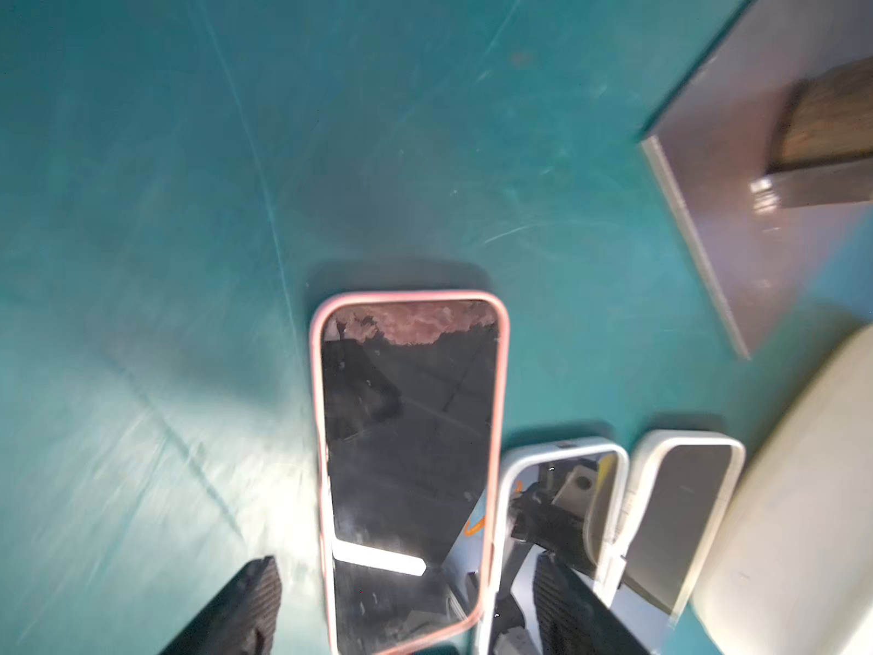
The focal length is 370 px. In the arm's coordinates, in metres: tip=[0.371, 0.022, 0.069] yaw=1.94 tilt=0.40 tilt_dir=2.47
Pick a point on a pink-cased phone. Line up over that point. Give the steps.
Pink-cased phone: at (407, 454)
Going straight down, the gripper lands at: (361, 454)
Error right in the picture ≈ 0.019 m
Error up in the picture ≈ -0.003 m
Picture right, in the arm's axes = (cos(yaw), sin(yaw)) = (cos(1.94), sin(1.94)) = (-0.361, 0.933)
Picture up, in the arm's axes = (-sin(yaw), cos(yaw)) = (-0.933, -0.361)
Move = error right · picture right + error up · picture up = 0.019 · (-0.361, 0.933) + (-0.003) · (-0.933, -0.361) = (-0.004, 0.019) m
Target = tip + move = (0.371, 0.022) + (-0.004, 0.019) = (0.367, 0.041) m
Distance to move = √((-0.004)² + 0.019²) = 0.019 m
Lined up before moving (within 0.02 m)? 0.019 < 0.02, so yes
